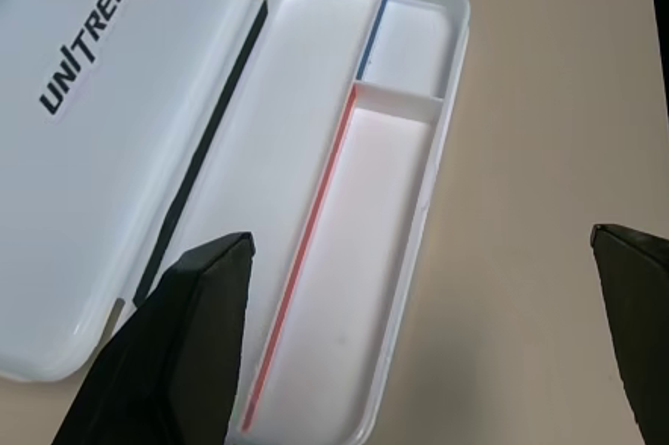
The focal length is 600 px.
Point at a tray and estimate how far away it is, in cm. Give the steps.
Location: (348, 256)
Edges: (196, 178), (421, 233)
Span in the image = √((421 - 196)² + (233 - 178)²) = 232 px
Real span ≈ 8.5 cm
Distance from the camera = focal length × real span / span in the image = 600 × 8.5 / 232 = 22.0 cm
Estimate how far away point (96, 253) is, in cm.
18.8
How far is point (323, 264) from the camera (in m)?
0.210
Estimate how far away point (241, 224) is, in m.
0.213
